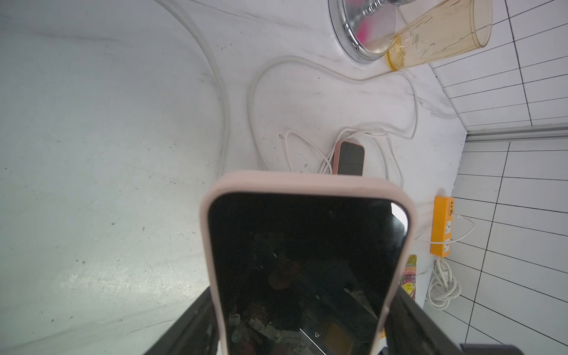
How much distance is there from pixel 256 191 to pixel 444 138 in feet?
2.181

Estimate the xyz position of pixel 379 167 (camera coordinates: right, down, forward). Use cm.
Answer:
(17.9, -1.9, 40.4)

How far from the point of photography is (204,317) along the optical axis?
0.244 ft

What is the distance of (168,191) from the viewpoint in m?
0.209

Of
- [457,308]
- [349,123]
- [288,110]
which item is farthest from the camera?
[457,308]

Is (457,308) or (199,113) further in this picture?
(457,308)

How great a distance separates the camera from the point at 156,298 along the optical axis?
0.698ft

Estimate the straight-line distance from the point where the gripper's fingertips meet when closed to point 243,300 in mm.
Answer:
26

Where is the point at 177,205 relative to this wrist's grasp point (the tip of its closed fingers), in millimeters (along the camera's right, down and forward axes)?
(-123, -22, 119)

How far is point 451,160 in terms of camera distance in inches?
23.33

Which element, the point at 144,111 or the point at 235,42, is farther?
the point at 235,42

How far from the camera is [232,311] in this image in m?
0.078

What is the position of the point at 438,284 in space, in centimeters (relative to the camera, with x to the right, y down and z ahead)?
(42.5, 28.8, 57.4)

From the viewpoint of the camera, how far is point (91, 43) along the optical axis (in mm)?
169

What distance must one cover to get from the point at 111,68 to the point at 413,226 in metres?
0.252

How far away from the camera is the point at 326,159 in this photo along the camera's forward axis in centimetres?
31.7

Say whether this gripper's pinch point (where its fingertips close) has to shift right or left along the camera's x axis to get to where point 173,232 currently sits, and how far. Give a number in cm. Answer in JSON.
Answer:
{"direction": "left", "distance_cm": 12.8}

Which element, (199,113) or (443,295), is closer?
(199,113)

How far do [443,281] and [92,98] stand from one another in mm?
794

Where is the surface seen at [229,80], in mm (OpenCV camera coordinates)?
(-72, -107, 233)

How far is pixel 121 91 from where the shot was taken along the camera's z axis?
18.2 centimetres

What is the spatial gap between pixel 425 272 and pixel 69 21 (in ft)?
2.557

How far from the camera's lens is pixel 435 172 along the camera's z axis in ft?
1.769

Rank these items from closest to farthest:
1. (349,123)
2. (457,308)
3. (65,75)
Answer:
(65,75) → (349,123) → (457,308)

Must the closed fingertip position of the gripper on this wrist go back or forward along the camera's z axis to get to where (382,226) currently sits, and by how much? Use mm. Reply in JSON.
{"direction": "back", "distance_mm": 29}

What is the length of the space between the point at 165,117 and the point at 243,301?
0.637 ft

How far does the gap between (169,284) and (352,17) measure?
411mm
